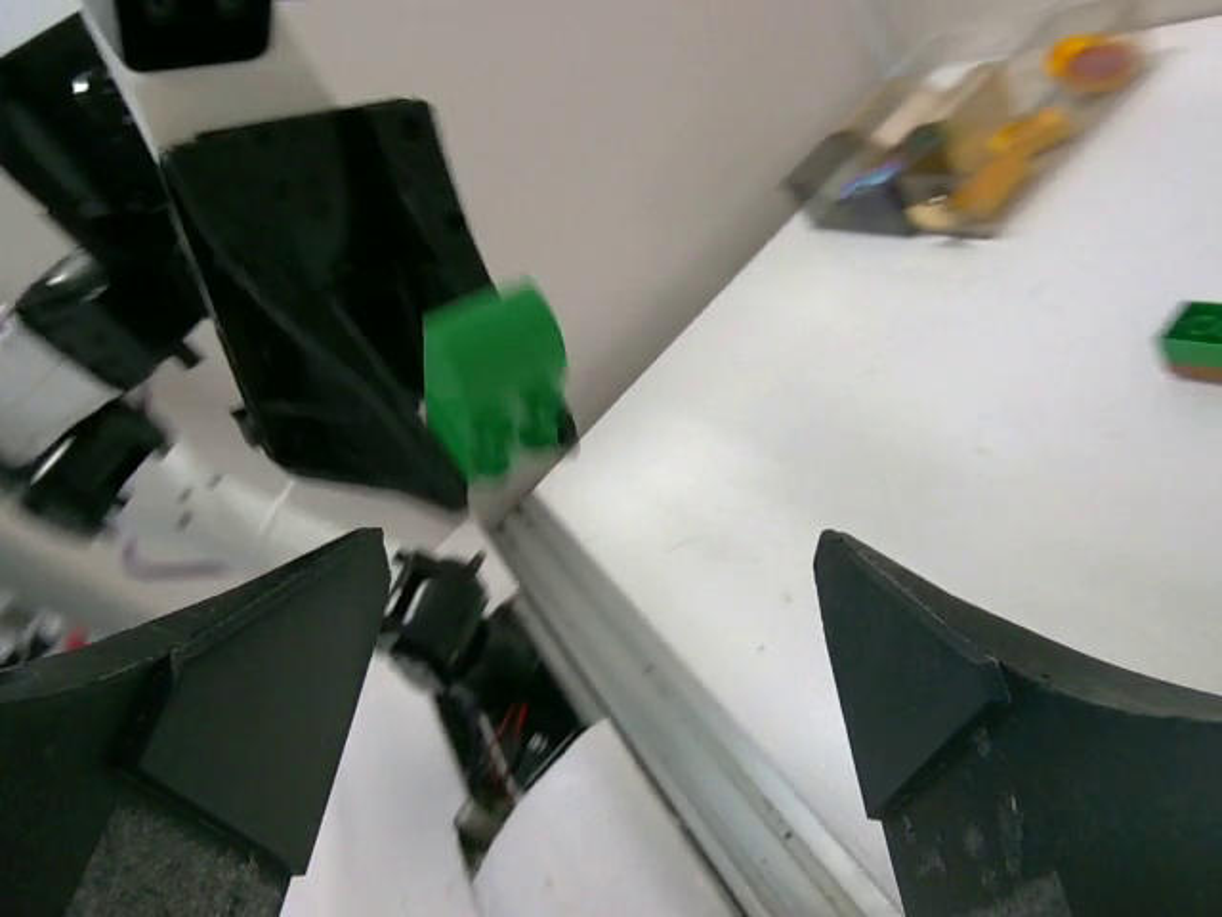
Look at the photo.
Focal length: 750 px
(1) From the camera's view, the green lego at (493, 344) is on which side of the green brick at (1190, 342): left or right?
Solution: left
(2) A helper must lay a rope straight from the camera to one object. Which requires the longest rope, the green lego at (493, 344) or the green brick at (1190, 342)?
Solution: the green brick
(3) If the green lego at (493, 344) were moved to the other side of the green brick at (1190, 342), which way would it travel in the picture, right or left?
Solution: right
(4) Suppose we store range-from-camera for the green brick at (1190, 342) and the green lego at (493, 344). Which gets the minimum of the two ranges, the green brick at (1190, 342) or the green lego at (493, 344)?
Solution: the green lego
